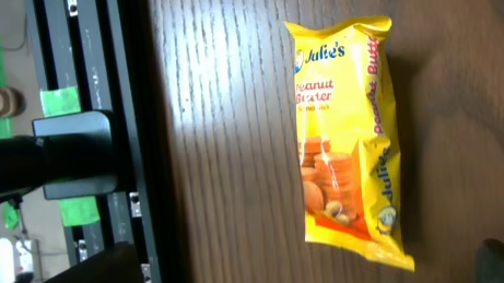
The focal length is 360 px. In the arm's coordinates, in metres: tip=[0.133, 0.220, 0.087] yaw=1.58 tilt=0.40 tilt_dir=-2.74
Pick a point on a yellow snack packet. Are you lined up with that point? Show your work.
Yellow snack packet: at (344, 97)
Spot straight below the gripper: (326, 207)
Gap right in the image ~ 0.007 m
Gap up in the image ~ 0.049 m
Image right, in the arm's axes = (cos(yaw), sin(yaw)) = (cos(1.58), sin(1.58)) = (-0.009, 1.000)
Image up, in the arm's axes = (-sin(yaw), cos(yaw)) = (-1.000, -0.009)
Move = gap right * image right + gap up * image up = 0.007 * (-0.009, 1.000) + 0.049 * (-1.000, -0.009) = (-0.049, 0.007) m
Goal = tip + move = (0.133, 0.220) + (-0.049, 0.007) = (0.084, 0.227) m
Distance to move = sqrt((-0.049)**2 + 0.007**2) = 0.049 m
Lined up (within 0.02 m)? 0.049 >= 0.02, so no
